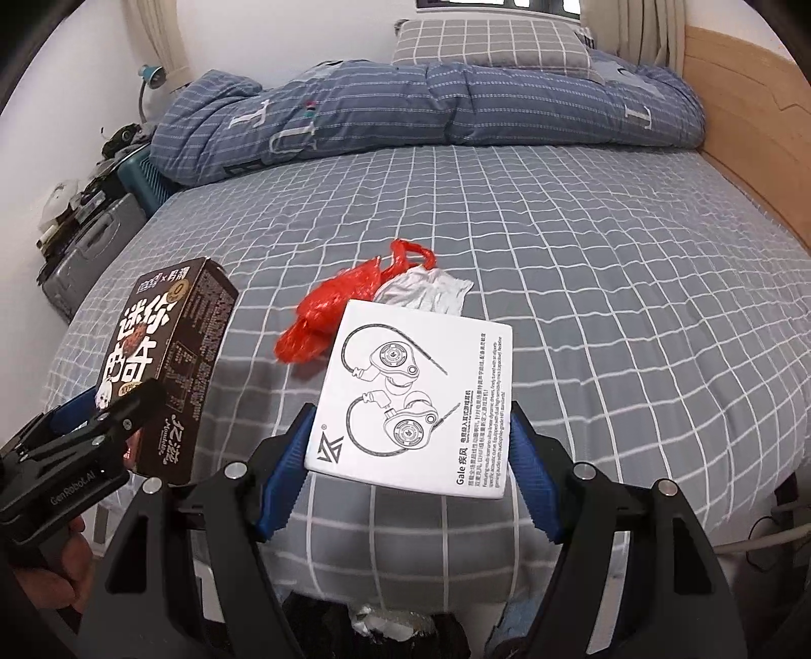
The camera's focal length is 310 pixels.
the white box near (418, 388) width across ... 0.067 metres.
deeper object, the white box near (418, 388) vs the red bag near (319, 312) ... The red bag.
